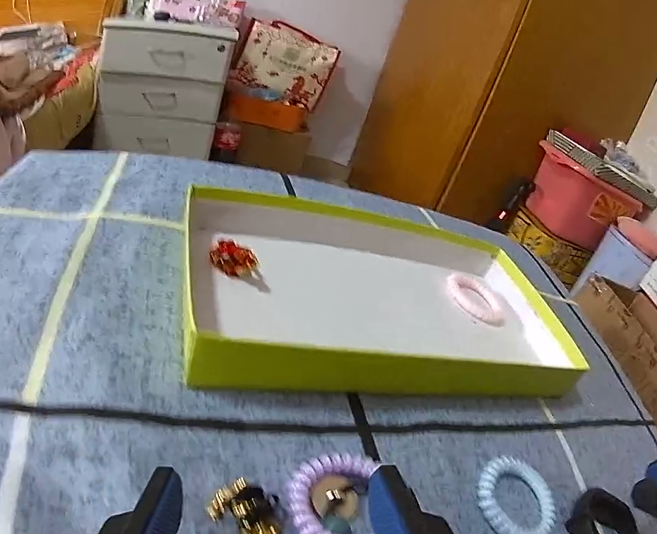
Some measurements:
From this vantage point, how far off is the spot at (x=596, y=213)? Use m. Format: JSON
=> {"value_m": 1.009}
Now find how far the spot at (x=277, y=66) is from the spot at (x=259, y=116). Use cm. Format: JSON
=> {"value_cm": 20.9}
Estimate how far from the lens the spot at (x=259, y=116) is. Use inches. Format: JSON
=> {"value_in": 60.3}
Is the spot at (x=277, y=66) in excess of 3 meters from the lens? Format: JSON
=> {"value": false}
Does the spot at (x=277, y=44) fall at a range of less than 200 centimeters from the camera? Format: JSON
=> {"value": true}
